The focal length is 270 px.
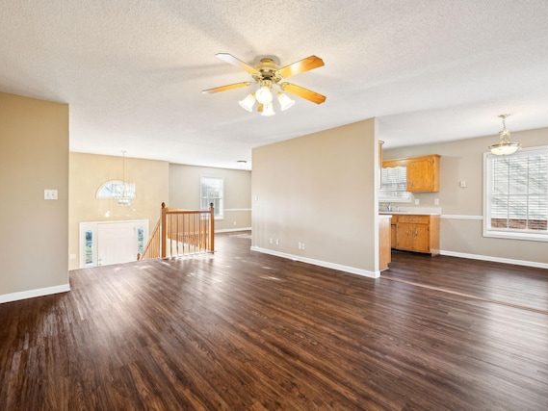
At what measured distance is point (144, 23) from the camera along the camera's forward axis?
6.59ft

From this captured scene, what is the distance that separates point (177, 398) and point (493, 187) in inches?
251

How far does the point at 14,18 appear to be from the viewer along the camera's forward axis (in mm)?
1967

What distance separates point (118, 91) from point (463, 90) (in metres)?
4.09

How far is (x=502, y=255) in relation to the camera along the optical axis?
521 cm

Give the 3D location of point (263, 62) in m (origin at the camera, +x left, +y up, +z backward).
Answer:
(0.09, 1.26, -2.37)

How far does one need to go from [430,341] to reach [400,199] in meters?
4.92

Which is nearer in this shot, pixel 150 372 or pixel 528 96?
pixel 150 372

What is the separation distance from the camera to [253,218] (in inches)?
263

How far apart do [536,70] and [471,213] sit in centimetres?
358

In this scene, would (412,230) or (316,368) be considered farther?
(412,230)

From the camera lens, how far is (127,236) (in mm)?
8164

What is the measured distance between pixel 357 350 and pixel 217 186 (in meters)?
8.88

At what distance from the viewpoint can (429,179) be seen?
5896mm

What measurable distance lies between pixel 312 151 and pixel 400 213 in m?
2.68

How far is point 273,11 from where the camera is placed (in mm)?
1852

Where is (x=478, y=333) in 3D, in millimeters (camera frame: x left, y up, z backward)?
(-1859, -1167, -2455)

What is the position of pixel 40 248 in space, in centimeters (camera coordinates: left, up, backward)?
(298, -56, -348)

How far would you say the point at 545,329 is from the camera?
2.52 metres

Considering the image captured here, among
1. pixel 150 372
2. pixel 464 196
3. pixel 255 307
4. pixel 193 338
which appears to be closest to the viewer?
pixel 150 372

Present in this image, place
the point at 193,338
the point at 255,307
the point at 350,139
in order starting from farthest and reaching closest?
1. the point at 350,139
2. the point at 255,307
3. the point at 193,338

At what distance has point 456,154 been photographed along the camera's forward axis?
5.77m
